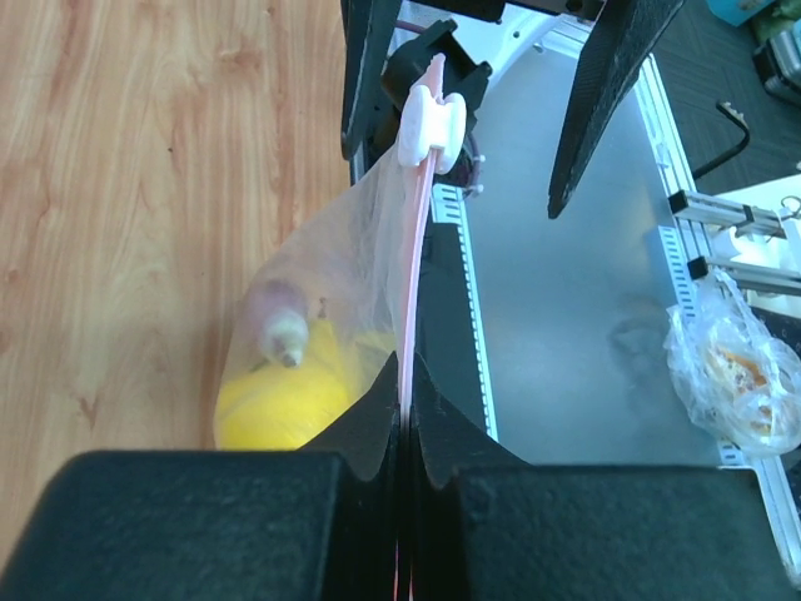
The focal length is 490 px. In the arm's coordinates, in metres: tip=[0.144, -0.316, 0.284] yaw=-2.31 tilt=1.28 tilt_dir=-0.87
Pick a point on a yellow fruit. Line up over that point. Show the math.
Yellow fruit: pixel (282, 403)
Going straight down, the gripper lands at: (267, 452)
Offset right in the image: about -0.018 m, after correcting for the viewing angle (in raw pixels, the point is right of the landing spot)
Offset up in the image: about 0.008 m
Image right, in the arm's axes = (cos(yaw), sin(yaw)) = (cos(-2.31), sin(-2.31)) = (-0.674, -0.739)
Image up, in the arm's axes = (-sin(yaw), cos(yaw)) = (0.739, -0.674)
Move = offset right * image right + offset up * image up = -0.018 * (-0.674, -0.739) + 0.008 * (0.739, -0.674) = (0.018, 0.008) m
Target = tip + move = (0.144, -0.316) + (0.018, 0.008) = (0.162, -0.308) m
Length of the move = sqrt(0.018^2 + 0.008^2) = 0.01970 m
Lined up already (within 0.02 m)? 0.01970 < 0.02, so yes
